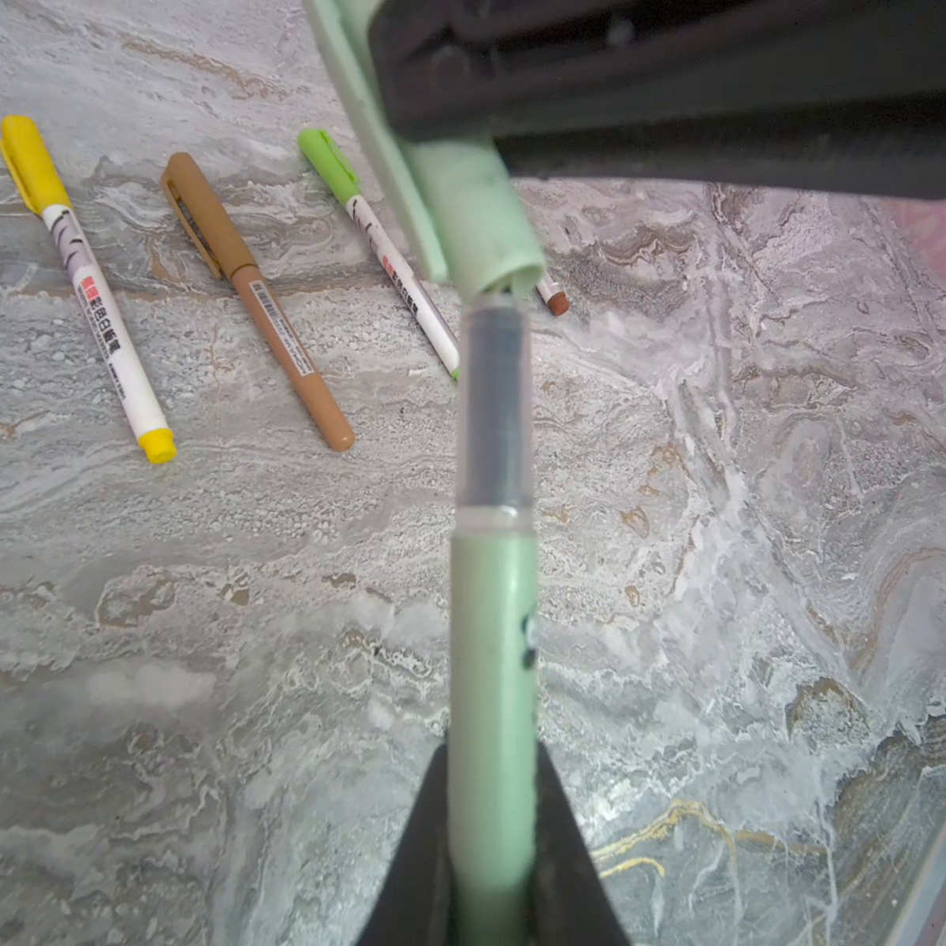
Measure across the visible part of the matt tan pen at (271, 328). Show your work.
Actual size ≈ 13.7 cm
Edge pixels: (169, 160), (345, 449)
Apparent size = √((345 − 169)² + (449 − 160)²) = 338 px
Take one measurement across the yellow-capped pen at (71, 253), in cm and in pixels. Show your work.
Actual size ≈ 14.4 cm
Edge pixels: (7, 116), (168, 460)
Apparent size = √((168 − 7)² + (460 − 116)²) = 380 px
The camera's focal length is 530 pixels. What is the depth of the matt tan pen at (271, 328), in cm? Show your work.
Depth = focal length × actual size / apparent size = 530 × 13.7 / 338 = 21.5 cm
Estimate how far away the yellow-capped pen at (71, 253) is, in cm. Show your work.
Depth = focal length × actual size / apparent size = 530 × 14.4 / 380 = 20.1 cm
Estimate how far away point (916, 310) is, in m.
0.446
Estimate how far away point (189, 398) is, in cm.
19.8
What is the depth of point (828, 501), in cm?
31.1
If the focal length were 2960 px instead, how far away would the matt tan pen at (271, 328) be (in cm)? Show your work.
Depth = focal length × actual size / apparent size = 2960 × 13.7 / 338 = 120.0 cm
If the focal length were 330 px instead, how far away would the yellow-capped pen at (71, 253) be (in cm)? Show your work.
Depth = focal length × actual size / apparent size = 330 × 14.4 / 380 = 12.5 cm
